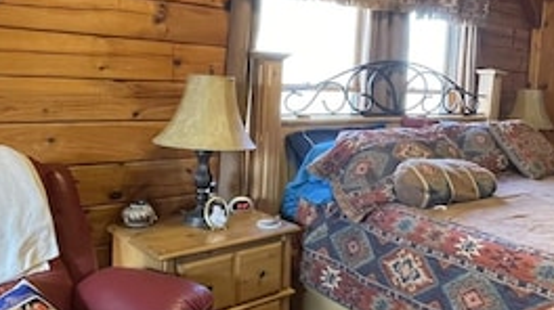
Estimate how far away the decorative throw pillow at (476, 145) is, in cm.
310.9
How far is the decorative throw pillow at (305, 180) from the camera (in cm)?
265.1
